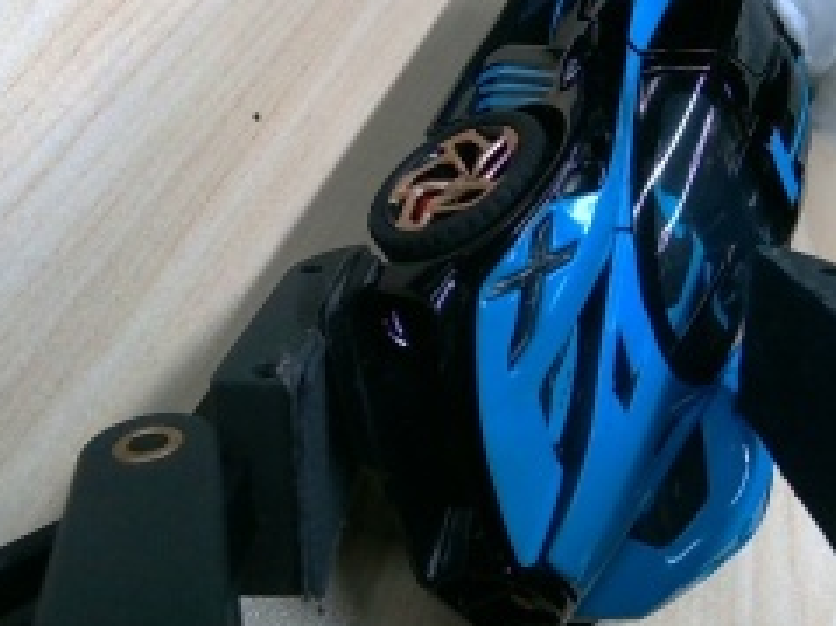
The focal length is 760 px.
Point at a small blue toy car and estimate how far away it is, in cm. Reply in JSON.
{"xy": [592, 190], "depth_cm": 8.2}
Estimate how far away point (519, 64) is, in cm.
9.9
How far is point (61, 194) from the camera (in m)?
0.11
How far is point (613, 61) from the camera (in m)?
0.09
